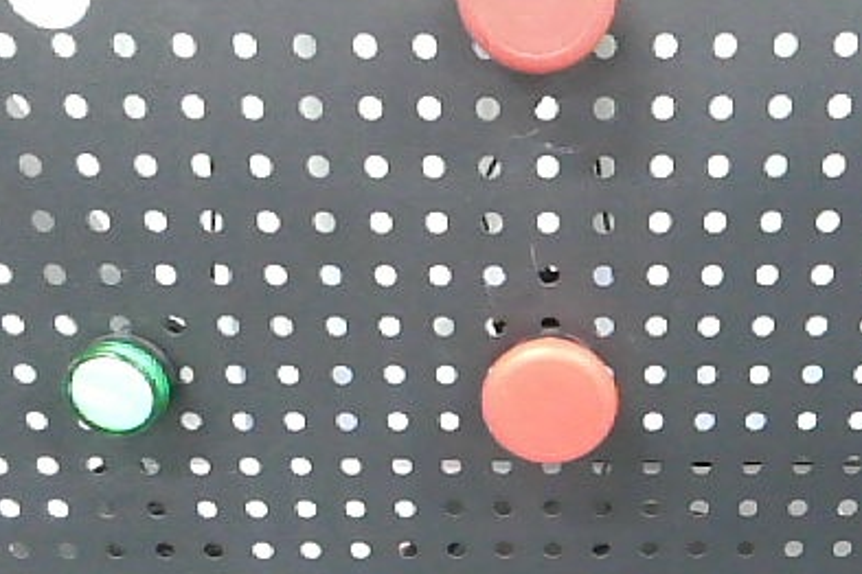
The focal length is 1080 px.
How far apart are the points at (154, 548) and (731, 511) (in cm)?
18.9
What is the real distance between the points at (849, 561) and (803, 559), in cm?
1.5
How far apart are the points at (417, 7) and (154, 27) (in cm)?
7.0
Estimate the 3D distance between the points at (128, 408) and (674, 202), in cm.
17.0
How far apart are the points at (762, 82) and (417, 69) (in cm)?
9.2
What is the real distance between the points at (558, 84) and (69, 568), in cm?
22.6
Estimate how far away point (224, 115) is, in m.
0.294
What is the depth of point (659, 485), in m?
0.343
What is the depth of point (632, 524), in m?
0.349
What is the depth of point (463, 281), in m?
0.314
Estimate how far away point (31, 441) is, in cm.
33.9
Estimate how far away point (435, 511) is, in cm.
34.7
